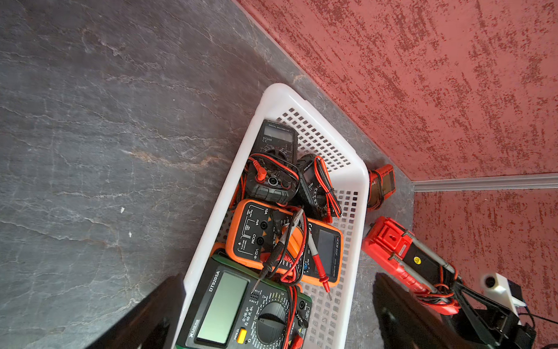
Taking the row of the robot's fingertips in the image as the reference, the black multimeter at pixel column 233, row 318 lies below it.
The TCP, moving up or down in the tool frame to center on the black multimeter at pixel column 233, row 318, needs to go 14.8 centimetres down.
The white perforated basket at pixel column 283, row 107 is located 23.8 centimetres from the end effector's fingertips.
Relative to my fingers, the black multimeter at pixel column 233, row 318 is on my left.
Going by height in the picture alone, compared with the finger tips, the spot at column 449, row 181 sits higher.
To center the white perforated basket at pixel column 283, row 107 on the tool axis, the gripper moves 1.0 centimetres right and 3.9 centimetres up.
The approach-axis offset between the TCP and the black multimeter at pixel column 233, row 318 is 6.6 centimetres.
